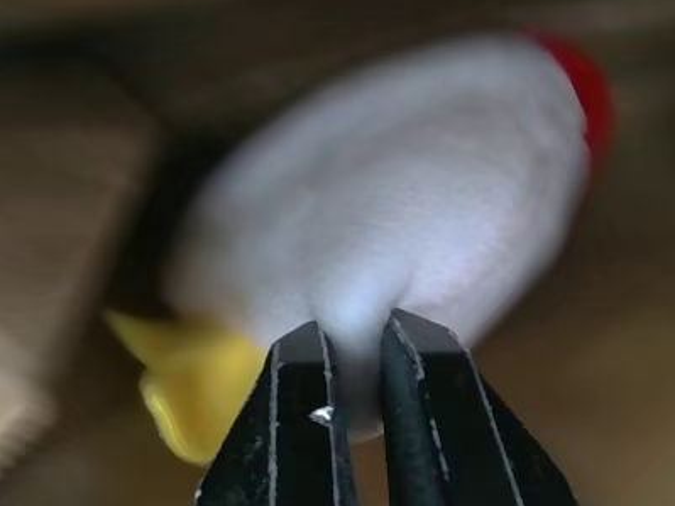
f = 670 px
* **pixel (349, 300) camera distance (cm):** 9
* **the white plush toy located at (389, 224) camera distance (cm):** 11
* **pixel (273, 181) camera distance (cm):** 13
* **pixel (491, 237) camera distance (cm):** 11
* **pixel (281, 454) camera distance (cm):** 7
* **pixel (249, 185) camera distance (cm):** 13
